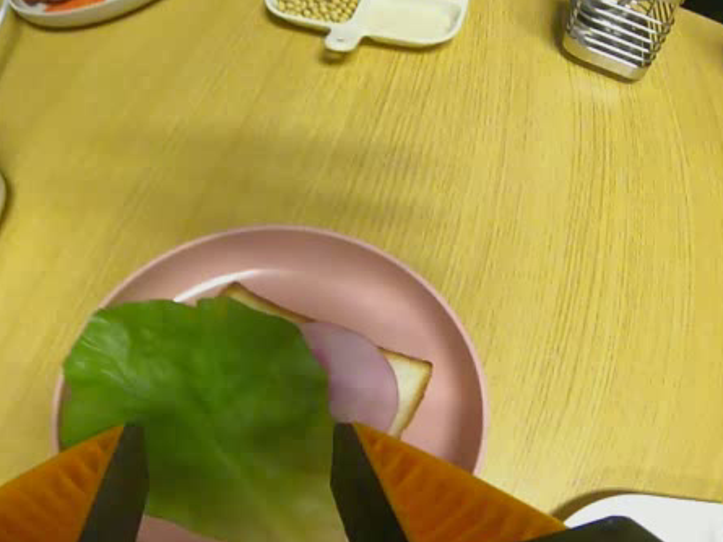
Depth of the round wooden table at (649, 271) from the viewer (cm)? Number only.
29.4
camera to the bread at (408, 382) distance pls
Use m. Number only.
0.246
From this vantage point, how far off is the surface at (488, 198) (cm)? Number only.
31.6
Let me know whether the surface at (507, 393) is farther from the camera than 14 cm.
Yes.
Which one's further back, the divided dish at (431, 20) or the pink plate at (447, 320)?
divided dish
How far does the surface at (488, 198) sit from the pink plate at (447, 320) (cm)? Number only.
10.4
